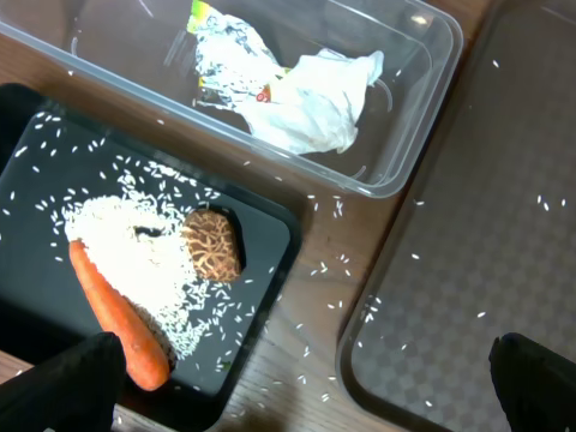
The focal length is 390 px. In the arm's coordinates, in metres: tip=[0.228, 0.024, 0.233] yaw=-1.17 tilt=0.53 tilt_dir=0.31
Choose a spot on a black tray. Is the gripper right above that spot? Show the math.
Black tray: at (5, 295)
Where the gripper would land: (295, 275)
Gap right in the picture ~ -0.248 m
Gap up in the picture ~ -0.021 m
Picture right, in the arm's axes = (cos(yaw), sin(yaw)) = (cos(-1.17), sin(-1.17)) = (0.390, -0.921)
Picture up, in the arm's axes = (-sin(yaw), cos(yaw)) = (0.921, 0.390)
Move = gap right * picture right + gap up * picture up = -0.248 * (0.390, -0.921) + (-0.021) * (0.921, 0.390) = (-0.116, 0.220) m
New position = tip + move = (0.228, 0.024) + (-0.116, 0.220) = (0.112, 0.244) m
Distance to move = sqrt((-0.116)**2 + 0.220**2) = 0.249 m
Lined up (within 0.02 m)? 0.249 >= 0.02, so no
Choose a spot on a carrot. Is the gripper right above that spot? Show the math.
Carrot: at (118, 317)
Where the gripper would land: (295, 275)
Gap right in the picture ~ -0.142 m
Gap up in the picture ~ -0.034 m
Picture right, in the arm's axes = (cos(yaw), sin(yaw)) = (cos(-1.17), sin(-1.17)) = (0.390, -0.921)
Picture up, in the arm's axes = (-sin(yaw), cos(yaw)) = (0.921, 0.390)
Move = gap right * picture right + gap up * picture up = -0.142 * (0.390, -0.921) + (-0.034) * (0.921, 0.390) = (-0.087, 0.118) m
New position = tip + move = (0.228, 0.024) + (-0.087, 0.118) = (0.141, 0.142) m
Distance to move = sqrt((-0.087)**2 + 0.118**2) = 0.147 m
Lined up (within 0.02 m)? 0.147 >= 0.02, so no
